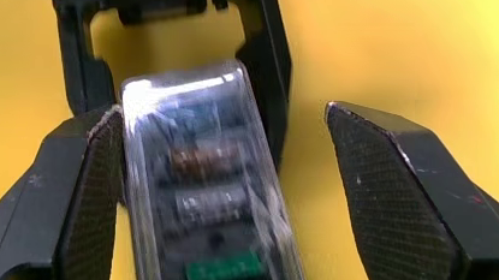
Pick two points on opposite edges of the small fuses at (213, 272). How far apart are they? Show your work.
Actual size: about 1.9 cm
Edges: (186, 278), (261, 263)
Size in pixels = sqrt((261 - 186)^2 + (278 - 263)^2) = 76 px
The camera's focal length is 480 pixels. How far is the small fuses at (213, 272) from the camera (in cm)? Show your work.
Depth = focal length * actual size / size in pixels = 480 * 1.9 / 76 = 12.0 cm
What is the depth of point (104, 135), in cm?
8.3
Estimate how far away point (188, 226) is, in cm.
12.4
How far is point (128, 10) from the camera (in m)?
0.183
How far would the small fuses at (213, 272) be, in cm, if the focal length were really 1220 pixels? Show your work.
Depth = focal length * actual size / size in pixels = 1220 * 1.9 / 76 = 30.5 cm
